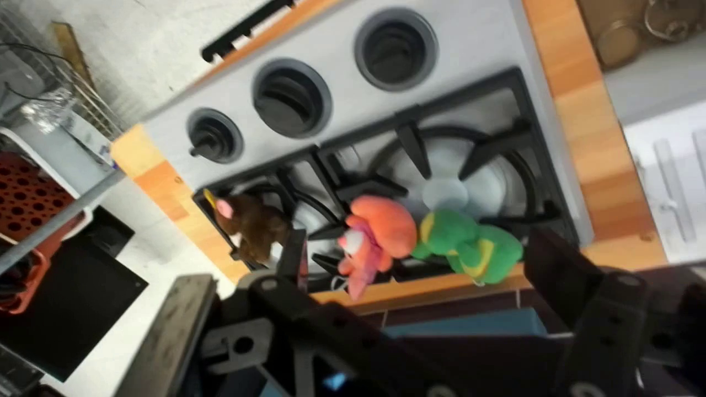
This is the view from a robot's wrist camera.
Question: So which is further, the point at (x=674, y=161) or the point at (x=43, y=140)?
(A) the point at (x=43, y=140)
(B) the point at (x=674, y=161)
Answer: (A) the point at (x=43, y=140)

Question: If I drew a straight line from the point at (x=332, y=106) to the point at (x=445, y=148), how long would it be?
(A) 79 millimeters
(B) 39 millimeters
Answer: (A) 79 millimeters

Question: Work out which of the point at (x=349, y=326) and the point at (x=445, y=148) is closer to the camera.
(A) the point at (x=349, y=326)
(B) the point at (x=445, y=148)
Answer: (A) the point at (x=349, y=326)

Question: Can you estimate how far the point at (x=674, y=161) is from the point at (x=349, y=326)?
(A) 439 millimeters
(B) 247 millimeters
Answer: (B) 247 millimeters

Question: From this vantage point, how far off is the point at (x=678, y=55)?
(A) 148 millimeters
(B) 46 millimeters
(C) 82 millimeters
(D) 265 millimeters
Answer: (D) 265 millimeters

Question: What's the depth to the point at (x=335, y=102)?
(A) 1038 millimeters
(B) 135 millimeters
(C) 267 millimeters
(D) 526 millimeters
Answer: (C) 267 millimeters

